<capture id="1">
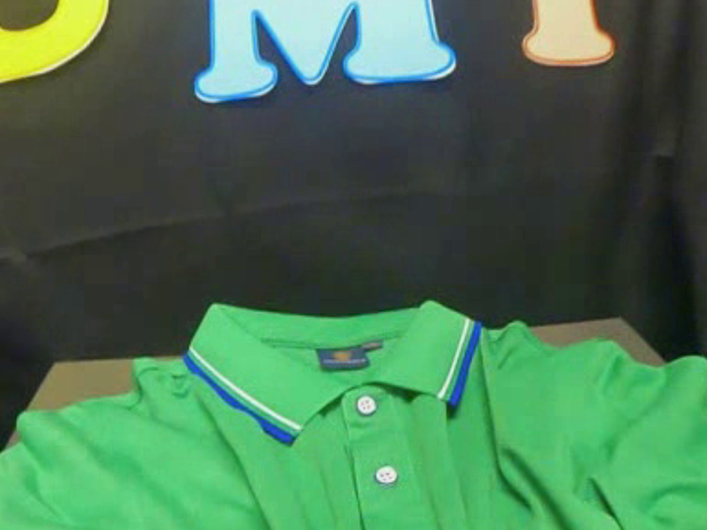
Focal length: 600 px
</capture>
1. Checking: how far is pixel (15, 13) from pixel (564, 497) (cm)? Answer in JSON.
{"answer_cm": 89.0}
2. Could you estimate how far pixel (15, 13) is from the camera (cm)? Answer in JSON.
{"answer_cm": 67.0}
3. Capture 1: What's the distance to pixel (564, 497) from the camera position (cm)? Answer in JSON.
{"answer_cm": 20.9}
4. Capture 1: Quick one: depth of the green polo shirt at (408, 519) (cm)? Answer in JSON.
{"answer_cm": 20.9}
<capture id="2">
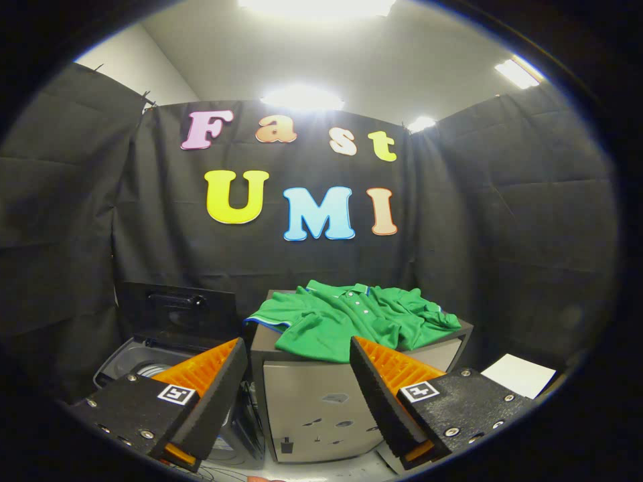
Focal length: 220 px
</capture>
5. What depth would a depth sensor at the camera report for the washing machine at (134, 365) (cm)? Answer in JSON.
{"answer_cm": 33.1}
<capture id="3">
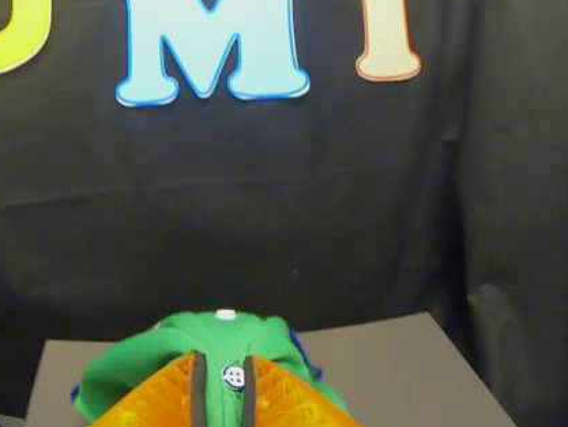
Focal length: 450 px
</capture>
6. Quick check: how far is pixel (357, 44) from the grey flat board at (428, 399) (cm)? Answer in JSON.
{"answer_cm": 75.1}
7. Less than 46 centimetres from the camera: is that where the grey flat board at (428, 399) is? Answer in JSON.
{"answer": true}
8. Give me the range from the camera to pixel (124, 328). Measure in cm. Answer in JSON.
{"answer_cm": 91.1}
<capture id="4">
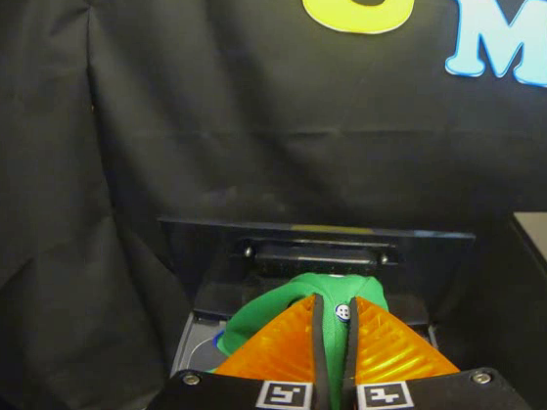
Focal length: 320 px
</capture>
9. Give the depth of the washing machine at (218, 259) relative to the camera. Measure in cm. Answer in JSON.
{"answer_cm": 38.1}
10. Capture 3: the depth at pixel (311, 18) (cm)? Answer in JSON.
{"answer_cm": 77.6}
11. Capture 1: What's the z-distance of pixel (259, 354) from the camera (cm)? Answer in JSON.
{"answer_cm": 31.3}
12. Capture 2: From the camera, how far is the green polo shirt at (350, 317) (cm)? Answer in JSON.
{"answer_cm": 35.8}
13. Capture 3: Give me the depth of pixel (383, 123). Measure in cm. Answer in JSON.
{"answer_cm": 92.0}
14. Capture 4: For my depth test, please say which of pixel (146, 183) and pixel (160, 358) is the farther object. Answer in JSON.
{"answer": "pixel (160, 358)"}
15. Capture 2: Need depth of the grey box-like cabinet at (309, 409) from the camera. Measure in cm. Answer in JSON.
{"answer_cm": 26.3}
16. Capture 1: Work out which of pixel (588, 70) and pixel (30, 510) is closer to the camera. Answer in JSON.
{"answer": "pixel (30, 510)"}
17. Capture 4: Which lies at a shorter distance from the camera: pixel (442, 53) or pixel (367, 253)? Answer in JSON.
{"answer": "pixel (367, 253)"}
